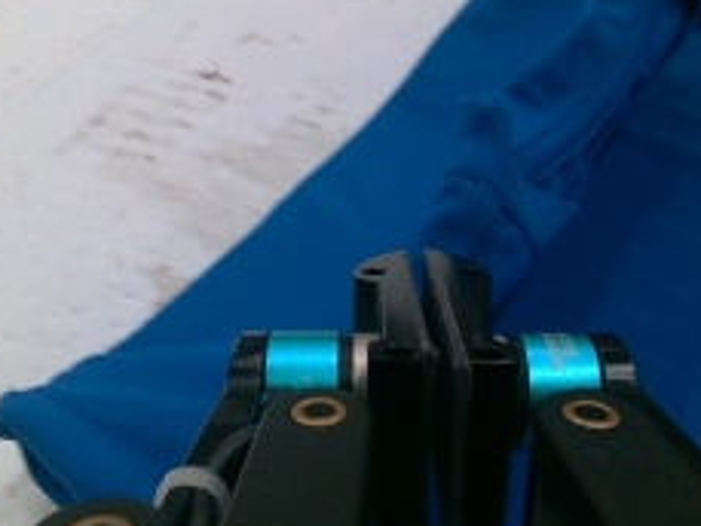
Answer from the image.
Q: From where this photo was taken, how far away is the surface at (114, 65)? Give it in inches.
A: 11.7 inches
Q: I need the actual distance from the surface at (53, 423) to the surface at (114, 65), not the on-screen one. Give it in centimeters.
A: 18.6 centimeters
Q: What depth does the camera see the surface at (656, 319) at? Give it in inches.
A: 7.5 inches
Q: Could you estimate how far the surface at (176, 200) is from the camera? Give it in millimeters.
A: 235 millimeters
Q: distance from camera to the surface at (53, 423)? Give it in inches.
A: 6.4 inches
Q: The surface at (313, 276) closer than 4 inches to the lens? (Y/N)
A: N
